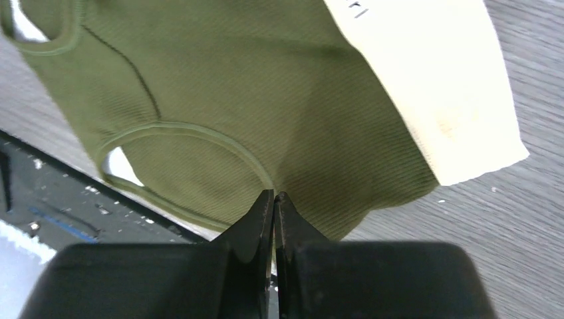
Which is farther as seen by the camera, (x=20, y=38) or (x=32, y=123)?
(x=32, y=123)

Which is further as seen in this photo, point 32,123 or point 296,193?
point 32,123

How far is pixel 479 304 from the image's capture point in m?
0.030

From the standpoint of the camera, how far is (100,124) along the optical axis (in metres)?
0.198

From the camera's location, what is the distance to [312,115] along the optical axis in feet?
0.482

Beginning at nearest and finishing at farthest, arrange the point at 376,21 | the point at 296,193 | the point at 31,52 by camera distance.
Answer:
the point at 376,21 < the point at 296,193 < the point at 31,52

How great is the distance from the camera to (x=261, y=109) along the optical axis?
0.155m

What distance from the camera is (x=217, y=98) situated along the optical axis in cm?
16.1

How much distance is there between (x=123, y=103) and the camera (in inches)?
7.30

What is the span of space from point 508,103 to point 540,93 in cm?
1.3

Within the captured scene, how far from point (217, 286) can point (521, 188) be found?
0.157 metres

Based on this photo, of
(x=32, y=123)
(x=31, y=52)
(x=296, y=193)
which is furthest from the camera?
(x=32, y=123)

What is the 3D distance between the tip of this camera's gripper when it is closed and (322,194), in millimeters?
30

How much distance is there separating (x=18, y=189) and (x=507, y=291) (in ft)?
1.272

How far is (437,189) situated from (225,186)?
12.2cm

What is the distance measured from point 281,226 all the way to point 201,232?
5.33 inches

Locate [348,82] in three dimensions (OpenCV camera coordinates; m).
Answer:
(0.033, -0.038, 0.136)

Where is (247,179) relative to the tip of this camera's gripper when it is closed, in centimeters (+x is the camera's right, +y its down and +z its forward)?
(-1.6, -0.8, 2.8)

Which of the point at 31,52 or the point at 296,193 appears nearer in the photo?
the point at 296,193

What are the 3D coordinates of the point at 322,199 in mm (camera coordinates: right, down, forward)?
(25, 20, 161)

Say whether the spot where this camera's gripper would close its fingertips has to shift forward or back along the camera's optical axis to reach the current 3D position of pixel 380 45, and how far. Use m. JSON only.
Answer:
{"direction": "back", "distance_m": 0.025}

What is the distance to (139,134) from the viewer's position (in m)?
0.190

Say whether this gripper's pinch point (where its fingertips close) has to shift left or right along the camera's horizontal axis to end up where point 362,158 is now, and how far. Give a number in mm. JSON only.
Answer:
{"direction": "right", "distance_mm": 45}

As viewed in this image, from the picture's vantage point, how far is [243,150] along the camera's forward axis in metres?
0.169

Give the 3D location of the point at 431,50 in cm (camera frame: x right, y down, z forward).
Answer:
(6.4, -4.7, 11.9)

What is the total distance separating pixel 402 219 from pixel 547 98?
0.275 ft

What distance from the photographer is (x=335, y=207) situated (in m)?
0.161
